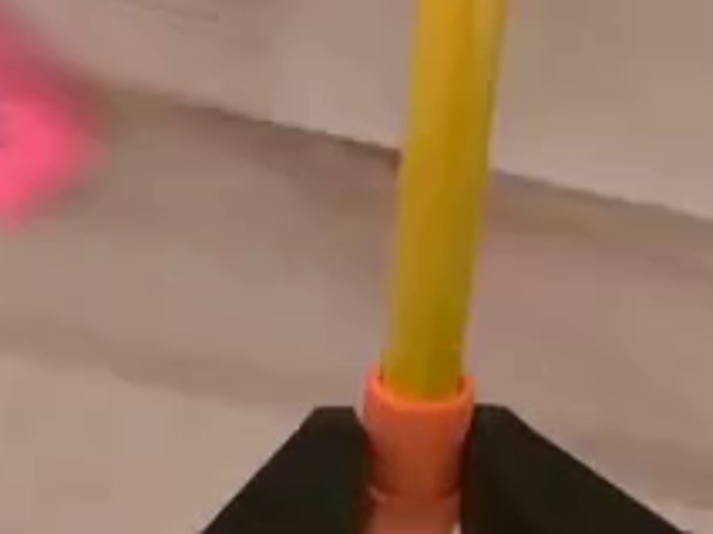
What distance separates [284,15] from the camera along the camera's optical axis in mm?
129

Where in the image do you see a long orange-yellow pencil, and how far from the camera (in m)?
(469, 21), 0.083 m

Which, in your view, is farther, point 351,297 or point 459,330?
point 351,297

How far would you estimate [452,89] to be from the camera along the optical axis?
86 millimetres

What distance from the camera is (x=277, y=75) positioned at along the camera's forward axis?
0.434 feet

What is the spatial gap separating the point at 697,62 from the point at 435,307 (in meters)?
0.053

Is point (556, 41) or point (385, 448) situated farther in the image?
point (556, 41)

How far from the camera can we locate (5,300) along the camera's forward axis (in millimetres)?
154

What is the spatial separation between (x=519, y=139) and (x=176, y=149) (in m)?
0.043

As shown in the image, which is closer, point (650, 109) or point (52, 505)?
point (650, 109)

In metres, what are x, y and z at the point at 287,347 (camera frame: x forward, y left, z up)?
(0.153, 0.010, -0.011)

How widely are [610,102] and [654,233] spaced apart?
0.019 metres

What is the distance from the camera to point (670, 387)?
0.150 meters

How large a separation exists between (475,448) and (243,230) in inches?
2.25

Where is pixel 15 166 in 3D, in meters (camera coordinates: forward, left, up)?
(0.138, 0.044, 0.013)

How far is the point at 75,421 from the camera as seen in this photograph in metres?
0.164

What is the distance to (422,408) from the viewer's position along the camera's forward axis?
0.097 metres

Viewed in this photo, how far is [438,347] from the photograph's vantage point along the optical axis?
96 millimetres
